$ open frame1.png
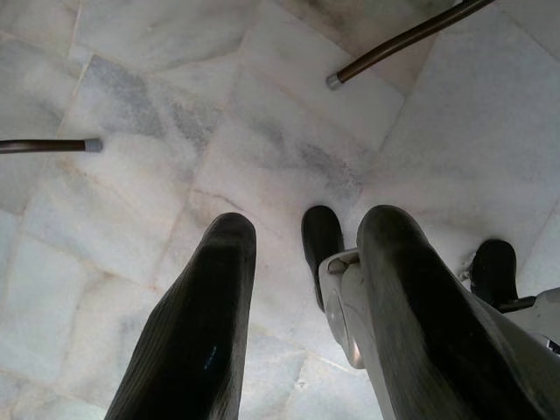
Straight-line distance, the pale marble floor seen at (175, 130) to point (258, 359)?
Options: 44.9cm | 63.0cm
44.9cm
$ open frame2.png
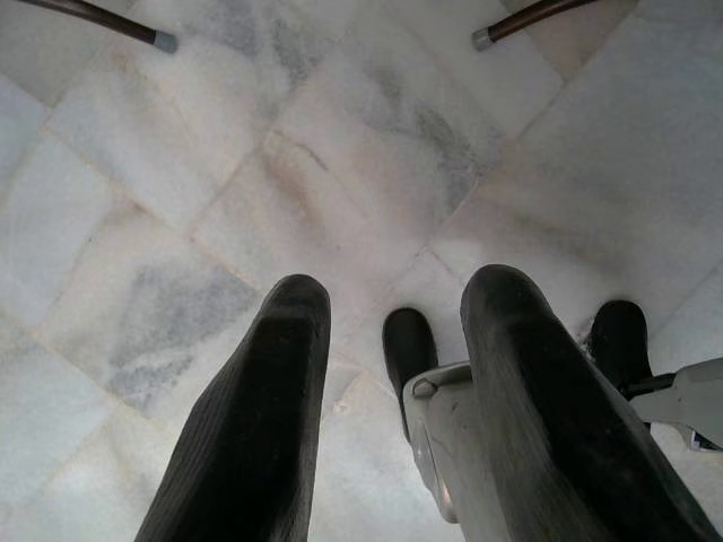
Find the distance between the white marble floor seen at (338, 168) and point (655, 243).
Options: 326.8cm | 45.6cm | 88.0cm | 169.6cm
45.6cm
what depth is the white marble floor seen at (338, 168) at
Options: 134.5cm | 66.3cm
66.3cm
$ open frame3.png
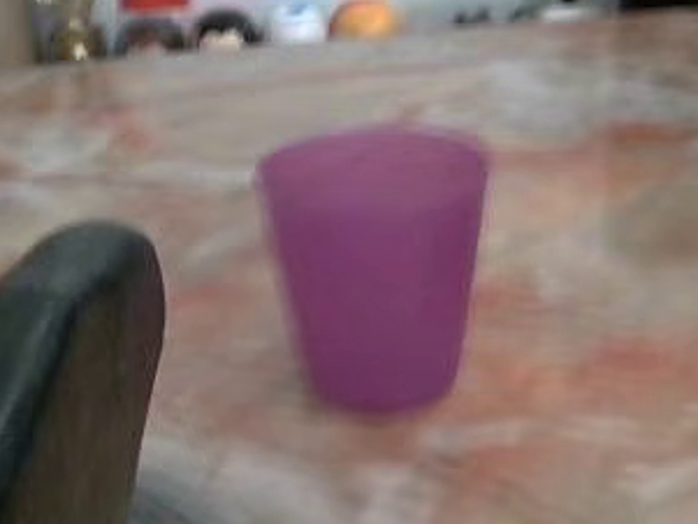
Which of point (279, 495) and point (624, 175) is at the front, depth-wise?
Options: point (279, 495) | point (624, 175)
point (279, 495)
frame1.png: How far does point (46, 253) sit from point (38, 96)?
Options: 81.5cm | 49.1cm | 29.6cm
29.6cm
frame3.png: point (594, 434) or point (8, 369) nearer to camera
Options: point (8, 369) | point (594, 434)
point (8, 369)
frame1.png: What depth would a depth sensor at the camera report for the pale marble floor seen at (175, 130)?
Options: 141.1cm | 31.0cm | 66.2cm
66.2cm
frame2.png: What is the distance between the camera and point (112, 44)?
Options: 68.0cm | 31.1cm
68.0cm
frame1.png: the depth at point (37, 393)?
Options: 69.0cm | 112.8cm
69.0cm
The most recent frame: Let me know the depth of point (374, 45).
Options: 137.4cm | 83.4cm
83.4cm
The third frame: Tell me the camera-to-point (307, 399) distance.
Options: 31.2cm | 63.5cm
31.2cm
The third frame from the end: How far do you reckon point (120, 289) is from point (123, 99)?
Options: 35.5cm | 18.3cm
35.5cm
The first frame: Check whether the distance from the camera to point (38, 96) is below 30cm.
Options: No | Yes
No
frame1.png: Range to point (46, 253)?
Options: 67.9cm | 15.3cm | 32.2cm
67.9cm
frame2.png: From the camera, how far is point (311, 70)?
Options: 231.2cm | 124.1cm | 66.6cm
66.6cm
